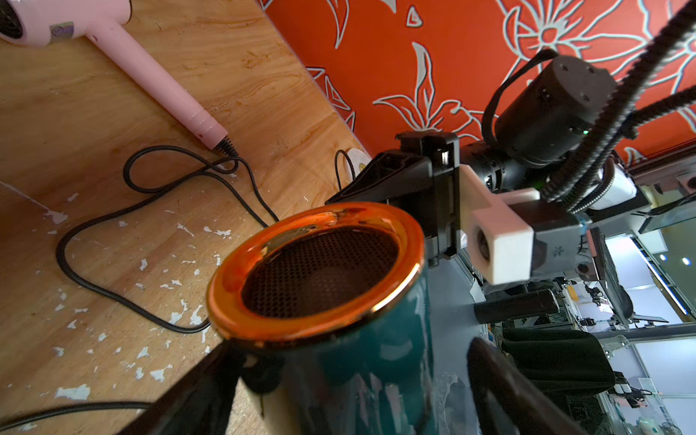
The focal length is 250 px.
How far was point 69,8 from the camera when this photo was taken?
0.795 feet

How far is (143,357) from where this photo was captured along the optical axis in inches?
9.49

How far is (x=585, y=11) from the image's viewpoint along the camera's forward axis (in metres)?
0.47

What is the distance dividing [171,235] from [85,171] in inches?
3.72

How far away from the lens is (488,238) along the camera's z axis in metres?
0.14

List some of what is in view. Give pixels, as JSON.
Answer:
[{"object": "black cord", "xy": [61, 251]}]

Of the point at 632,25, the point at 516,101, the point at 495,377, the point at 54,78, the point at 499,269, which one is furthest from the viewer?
the point at 632,25

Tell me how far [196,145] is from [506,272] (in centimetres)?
38.6

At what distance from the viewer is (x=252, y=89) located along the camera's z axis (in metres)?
0.46

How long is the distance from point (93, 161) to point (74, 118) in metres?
0.05

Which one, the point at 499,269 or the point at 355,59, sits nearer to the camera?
the point at 499,269

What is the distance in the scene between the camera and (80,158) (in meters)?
0.26

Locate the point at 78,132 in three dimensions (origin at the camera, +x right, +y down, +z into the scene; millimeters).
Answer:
(-278, -82, 261)

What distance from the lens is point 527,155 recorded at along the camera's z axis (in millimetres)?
202

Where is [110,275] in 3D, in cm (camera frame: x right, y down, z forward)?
(-22.4, 5.1, 24.4)

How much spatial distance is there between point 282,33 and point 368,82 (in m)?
0.27

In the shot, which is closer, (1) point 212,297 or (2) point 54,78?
(1) point 212,297

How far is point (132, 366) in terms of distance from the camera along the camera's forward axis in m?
0.23
